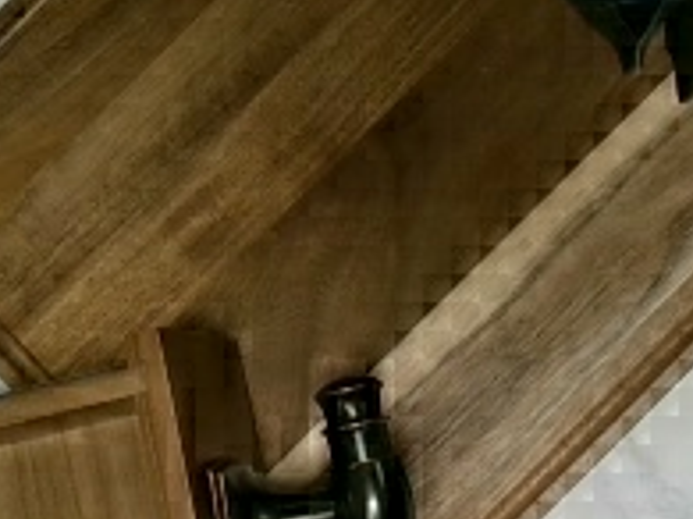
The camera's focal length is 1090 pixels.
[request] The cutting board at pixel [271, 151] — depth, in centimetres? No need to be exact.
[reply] Approximately 46 cm.
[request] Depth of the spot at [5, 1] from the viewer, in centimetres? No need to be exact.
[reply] It's 50 cm away.
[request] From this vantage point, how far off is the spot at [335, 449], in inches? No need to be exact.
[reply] 15 in from the camera.
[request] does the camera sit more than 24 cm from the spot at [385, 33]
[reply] yes
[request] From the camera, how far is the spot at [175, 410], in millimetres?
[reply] It's about 358 mm away.
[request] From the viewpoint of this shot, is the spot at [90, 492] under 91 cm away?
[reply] yes
